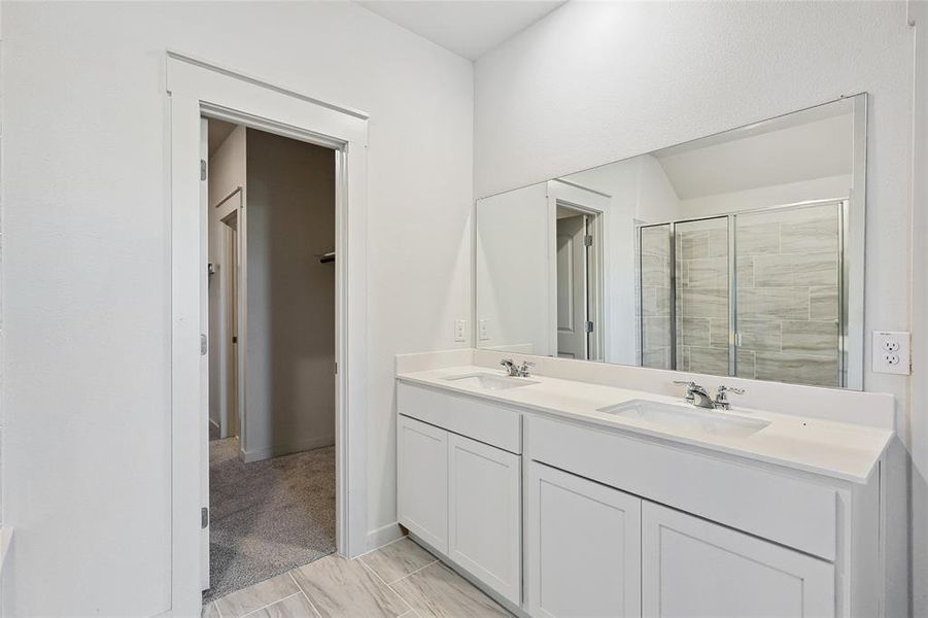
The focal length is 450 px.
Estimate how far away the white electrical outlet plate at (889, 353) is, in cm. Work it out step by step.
Endpoints: (891, 331), (891, 375)
Real span: about 13.1 cm
Span in pixels = 375 - 331 = 44 px
Distance from the camera = focal length * real span / span in pixels = 450 * 13.1 / 44 = 134.0 cm
